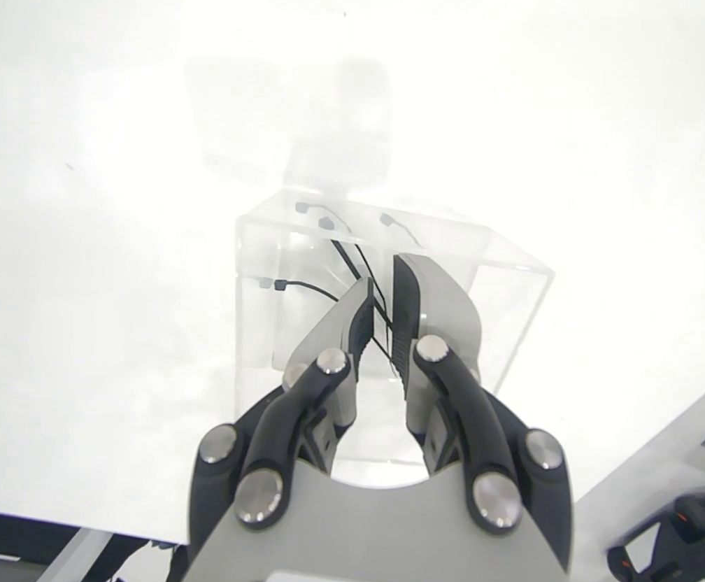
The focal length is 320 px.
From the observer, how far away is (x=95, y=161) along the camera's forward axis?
119mm

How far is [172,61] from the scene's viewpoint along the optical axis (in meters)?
0.103

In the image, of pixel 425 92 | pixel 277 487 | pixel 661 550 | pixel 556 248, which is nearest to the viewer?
pixel 277 487

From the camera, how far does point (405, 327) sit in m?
0.104

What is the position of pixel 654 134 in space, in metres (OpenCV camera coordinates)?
(0.116, -0.060, 0.107)

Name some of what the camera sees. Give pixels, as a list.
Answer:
- small clear box (509, 246)

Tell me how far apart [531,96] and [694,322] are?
148mm

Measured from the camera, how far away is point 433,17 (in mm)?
94

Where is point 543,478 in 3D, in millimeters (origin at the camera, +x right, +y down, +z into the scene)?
(40, 38, 63)

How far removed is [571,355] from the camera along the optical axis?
0.516ft

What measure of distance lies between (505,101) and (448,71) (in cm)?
2.3

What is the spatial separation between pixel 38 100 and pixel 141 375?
11.9 cm

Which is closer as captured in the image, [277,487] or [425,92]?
[277,487]

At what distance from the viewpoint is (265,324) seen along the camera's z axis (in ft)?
0.497

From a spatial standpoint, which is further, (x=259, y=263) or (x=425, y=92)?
(x=259, y=263)

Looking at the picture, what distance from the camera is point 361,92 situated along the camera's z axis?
0.344 feet

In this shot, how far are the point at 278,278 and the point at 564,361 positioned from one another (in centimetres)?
15.4

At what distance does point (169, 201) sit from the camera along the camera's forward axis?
125mm
